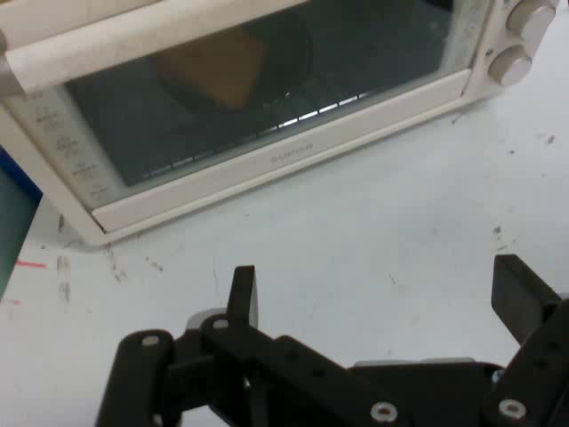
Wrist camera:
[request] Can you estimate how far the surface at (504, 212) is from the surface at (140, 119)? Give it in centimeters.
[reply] Estimated: 36.9 cm.
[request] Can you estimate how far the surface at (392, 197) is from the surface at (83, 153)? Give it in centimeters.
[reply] Estimated: 31.1 cm.
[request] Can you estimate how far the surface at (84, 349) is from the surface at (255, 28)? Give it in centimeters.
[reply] Estimated: 33.0 cm.
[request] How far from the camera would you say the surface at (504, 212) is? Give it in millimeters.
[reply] Depth: 554 mm.
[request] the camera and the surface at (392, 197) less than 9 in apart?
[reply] Nope
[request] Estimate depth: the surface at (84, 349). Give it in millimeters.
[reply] Around 508 mm.
